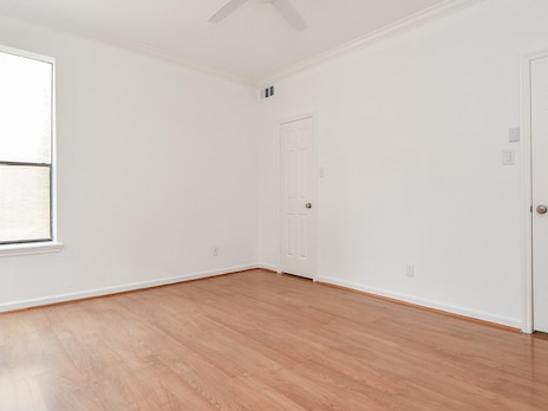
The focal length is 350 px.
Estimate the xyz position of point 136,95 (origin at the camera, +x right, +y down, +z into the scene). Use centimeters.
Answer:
(-166, -135, 426)

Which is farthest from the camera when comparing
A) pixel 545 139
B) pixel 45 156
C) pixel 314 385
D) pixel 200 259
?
pixel 200 259

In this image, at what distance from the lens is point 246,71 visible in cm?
500

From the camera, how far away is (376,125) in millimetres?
3841

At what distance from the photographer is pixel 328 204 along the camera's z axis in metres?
4.40

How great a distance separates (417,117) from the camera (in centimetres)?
346

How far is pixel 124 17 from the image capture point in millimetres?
3512

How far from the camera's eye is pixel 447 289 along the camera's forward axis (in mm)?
3259

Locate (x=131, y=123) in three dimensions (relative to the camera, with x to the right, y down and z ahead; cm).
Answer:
(-171, -99, 424)

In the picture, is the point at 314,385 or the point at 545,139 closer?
the point at 314,385

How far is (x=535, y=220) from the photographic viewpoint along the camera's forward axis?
8.90 feet

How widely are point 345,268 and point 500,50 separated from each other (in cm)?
273

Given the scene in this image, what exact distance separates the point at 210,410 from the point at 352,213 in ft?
9.13

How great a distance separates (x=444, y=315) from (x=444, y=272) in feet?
1.32

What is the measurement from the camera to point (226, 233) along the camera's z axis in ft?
16.9

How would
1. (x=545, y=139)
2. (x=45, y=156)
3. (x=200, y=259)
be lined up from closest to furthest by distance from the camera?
(x=545, y=139)
(x=45, y=156)
(x=200, y=259)

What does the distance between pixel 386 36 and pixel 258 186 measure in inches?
112

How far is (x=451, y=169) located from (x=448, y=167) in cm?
4

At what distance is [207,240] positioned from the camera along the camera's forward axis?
4.95 m

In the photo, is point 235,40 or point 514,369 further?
point 235,40

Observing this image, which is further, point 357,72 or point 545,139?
point 357,72

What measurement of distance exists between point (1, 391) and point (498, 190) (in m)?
3.78

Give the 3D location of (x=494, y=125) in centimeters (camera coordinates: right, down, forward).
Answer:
(193, -70, 291)
